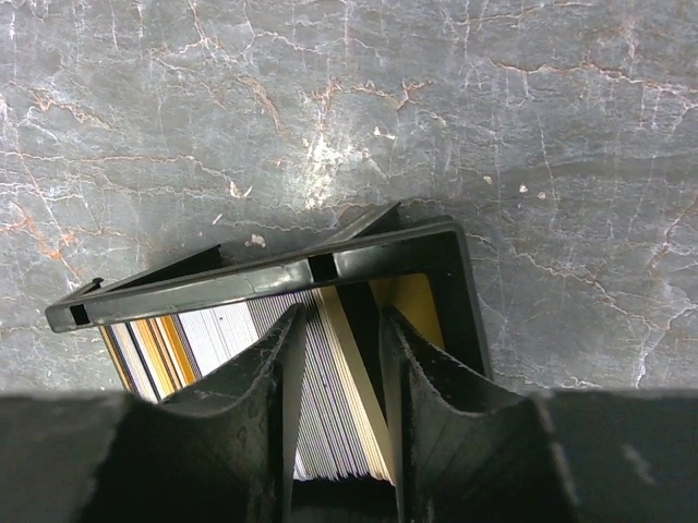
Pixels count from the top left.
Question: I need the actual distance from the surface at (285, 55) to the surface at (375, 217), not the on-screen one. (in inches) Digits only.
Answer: 3.2

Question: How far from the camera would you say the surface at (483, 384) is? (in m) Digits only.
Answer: 0.079

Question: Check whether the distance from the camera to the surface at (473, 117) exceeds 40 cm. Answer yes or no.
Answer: no

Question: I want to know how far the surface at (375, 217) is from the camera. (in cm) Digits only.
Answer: 15.4

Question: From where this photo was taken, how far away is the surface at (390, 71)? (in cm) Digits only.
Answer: 16.5

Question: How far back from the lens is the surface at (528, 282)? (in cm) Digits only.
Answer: 17.1

